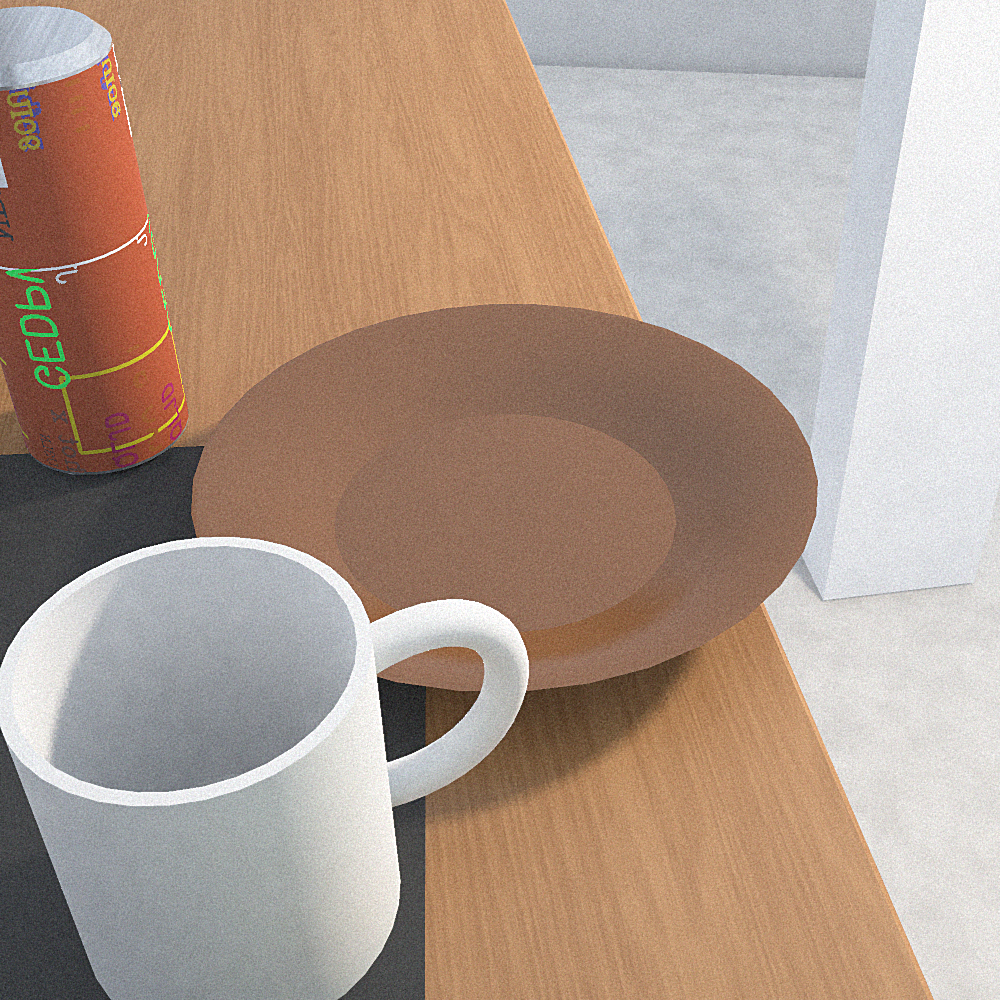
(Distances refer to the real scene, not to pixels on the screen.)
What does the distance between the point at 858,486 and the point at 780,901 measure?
1319mm

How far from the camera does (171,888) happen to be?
250 mm

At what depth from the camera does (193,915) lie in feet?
0.837

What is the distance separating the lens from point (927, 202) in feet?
4.431

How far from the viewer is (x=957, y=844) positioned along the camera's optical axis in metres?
1.402

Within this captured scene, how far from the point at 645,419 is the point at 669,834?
0.156m

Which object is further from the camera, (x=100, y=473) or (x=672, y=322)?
(x=672, y=322)

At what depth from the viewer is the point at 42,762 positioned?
9.56 inches

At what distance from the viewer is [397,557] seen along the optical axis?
0.394 metres

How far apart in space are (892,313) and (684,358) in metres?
1.057

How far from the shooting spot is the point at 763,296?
88.95 inches

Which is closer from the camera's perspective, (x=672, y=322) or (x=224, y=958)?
(x=224, y=958)

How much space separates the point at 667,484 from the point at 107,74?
19.9 centimetres

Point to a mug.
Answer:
(216, 707)

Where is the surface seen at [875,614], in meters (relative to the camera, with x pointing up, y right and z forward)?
(-0.140, 0.461, 1.668)

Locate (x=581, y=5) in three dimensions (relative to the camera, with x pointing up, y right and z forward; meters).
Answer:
(1.078, 0.178, 2.964)

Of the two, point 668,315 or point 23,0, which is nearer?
point 23,0

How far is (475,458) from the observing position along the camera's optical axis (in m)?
0.430
